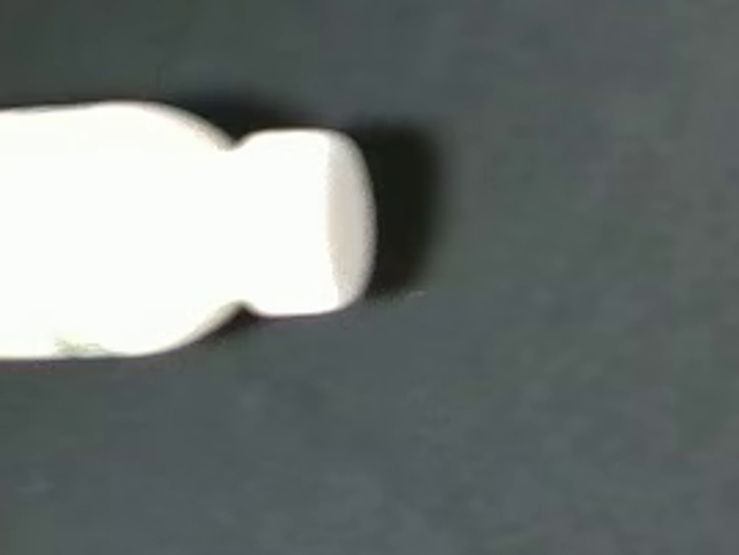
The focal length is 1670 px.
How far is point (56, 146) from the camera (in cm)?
37.3
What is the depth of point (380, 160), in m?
0.404
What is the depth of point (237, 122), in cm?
41.5
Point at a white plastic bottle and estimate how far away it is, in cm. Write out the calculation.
Pixel: (89, 229)
Opposite edges: (20, 111), (27, 358)
Size in the image = √((27 - 20)² + (358 - 111)²) = 247 px
Actual size ≈ 5.6 cm
Depth = focal length × actual size / size in the image = 1670 × 5.6 / 247 = 37.9 cm
